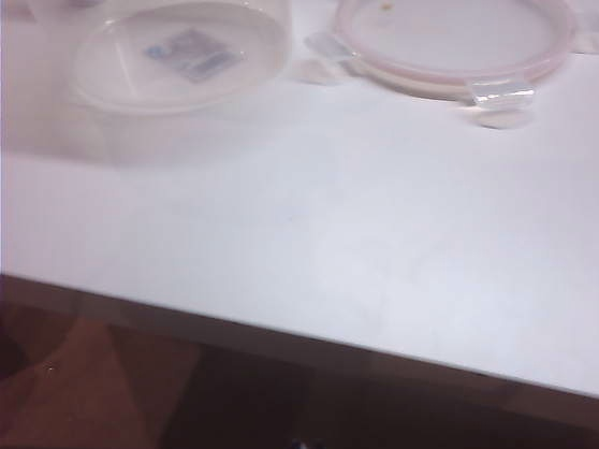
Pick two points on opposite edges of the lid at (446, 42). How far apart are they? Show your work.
Real size: about 14.2 cm
Edge pixels: (344, 42), (570, 42)
Size in pixels = 570 - 344 = 226 px
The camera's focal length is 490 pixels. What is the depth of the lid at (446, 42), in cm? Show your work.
Distance = focal length * real size / size in pixels = 490 * 14.2 / 226 = 30.8 cm
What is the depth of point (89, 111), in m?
0.279
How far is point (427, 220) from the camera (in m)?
0.220
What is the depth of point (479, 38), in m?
0.317
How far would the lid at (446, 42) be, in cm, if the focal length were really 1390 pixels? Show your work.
Distance = focal length * real size / size in pixels = 1390 * 14.2 / 226 = 87.3 cm
